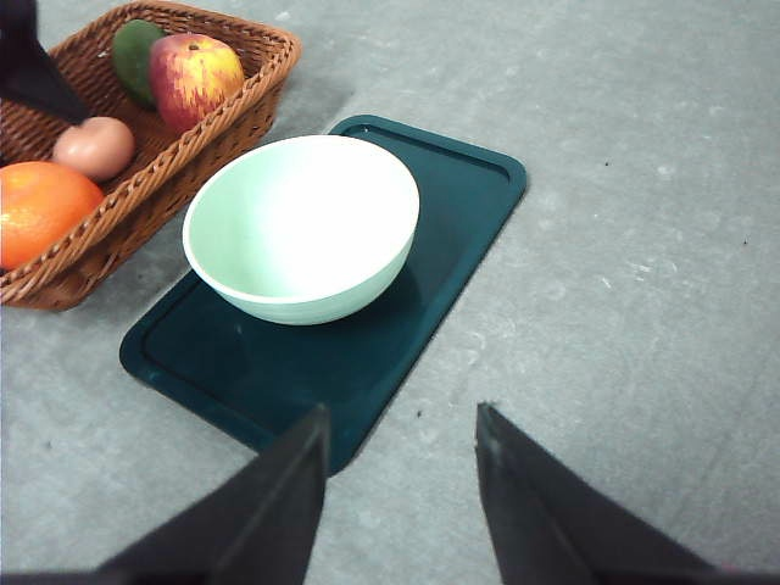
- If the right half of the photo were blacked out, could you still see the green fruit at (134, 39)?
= yes
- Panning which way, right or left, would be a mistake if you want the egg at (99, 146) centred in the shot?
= right
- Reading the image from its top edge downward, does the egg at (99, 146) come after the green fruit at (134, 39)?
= yes
